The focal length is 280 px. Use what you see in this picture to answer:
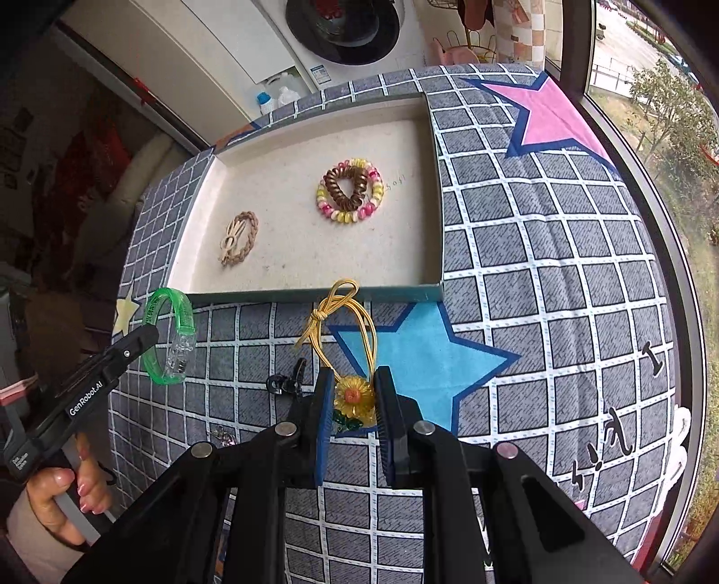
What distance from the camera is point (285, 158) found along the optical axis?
0.943 feet

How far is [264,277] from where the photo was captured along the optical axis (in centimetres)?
24.8

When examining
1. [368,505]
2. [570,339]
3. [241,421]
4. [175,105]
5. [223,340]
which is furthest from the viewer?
[175,105]

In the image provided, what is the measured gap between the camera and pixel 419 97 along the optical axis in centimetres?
21.2

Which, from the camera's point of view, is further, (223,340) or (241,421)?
(223,340)

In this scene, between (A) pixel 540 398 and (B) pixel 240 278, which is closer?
(A) pixel 540 398

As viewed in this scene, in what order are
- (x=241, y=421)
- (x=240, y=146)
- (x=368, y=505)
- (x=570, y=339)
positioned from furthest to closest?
(x=240, y=146)
(x=241, y=421)
(x=368, y=505)
(x=570, y=339)

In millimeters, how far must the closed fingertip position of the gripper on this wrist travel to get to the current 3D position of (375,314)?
83

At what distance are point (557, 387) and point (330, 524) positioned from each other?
0.652 feet

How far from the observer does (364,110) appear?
24.1cm

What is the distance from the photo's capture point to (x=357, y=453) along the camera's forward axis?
0.596 ft

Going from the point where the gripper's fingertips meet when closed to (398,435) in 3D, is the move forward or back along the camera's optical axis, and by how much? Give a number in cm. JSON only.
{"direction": "back", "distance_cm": 5.6}

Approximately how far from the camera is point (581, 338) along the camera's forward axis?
14.4 cm

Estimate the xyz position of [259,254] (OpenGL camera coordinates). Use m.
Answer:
(-0.091, 0.051, -0.258)

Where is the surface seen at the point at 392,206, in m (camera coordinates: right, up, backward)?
(0.034, 0.083, -0.218)

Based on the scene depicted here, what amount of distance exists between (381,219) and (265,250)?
116mm

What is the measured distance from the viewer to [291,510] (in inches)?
7.24

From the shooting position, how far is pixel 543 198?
0.577 ft

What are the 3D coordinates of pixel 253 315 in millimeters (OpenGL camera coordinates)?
(-91, -8, -245)

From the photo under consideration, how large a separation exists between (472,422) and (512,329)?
0.068 metres

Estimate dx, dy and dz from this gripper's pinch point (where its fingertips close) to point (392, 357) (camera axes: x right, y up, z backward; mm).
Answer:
(27, 1, -62)

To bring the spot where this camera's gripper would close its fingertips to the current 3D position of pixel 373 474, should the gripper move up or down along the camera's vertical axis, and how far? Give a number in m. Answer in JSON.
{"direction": "down", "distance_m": 0.085}

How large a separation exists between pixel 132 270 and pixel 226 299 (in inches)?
12.65

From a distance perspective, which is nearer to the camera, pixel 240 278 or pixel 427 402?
pixel 427 402

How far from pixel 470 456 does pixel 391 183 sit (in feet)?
0.724

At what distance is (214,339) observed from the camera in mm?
257

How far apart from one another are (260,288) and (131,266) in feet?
1.180
